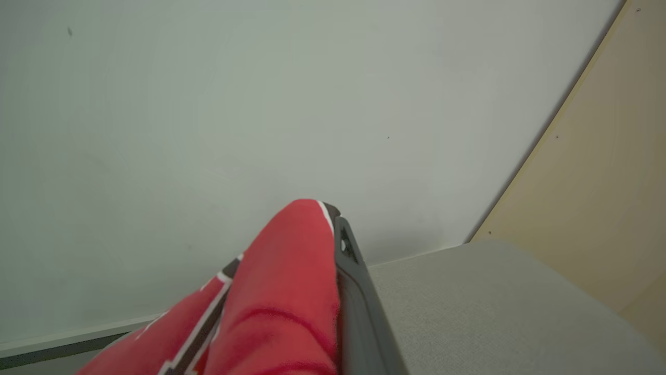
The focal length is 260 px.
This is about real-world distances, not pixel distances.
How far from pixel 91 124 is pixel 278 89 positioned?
0.25 m

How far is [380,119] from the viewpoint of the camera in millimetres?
510

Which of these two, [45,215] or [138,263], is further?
[138,263]

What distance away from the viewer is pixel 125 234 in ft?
1.36

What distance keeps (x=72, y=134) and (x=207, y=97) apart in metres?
0.17

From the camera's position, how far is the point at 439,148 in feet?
2.07

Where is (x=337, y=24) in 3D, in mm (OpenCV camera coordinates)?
(9, -279, 378)

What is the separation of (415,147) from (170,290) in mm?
623

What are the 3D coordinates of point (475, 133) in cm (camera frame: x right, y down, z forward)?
(37.8, -19.9, 65.8)

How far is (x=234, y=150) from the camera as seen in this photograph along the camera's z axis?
0.42 meters

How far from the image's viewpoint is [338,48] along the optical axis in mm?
400

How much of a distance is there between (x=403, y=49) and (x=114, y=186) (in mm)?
523

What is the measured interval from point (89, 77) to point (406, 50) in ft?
1.54

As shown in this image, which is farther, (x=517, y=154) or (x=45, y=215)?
(x=517, y=154)

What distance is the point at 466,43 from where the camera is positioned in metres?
0.49

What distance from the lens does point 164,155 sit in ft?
1.23

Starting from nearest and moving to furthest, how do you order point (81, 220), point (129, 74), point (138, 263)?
point (129, 74) → point (81, 220) → point (138, 263)

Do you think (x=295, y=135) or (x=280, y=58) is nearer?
(x=280, y=58)

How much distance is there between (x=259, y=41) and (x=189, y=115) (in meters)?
0.14

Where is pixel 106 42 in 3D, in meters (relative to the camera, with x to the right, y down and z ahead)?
(-0.261, -0.192, 0.279)

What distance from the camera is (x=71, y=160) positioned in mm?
325

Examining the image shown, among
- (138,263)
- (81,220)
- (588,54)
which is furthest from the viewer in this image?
(588,54)

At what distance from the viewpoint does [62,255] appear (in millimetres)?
386
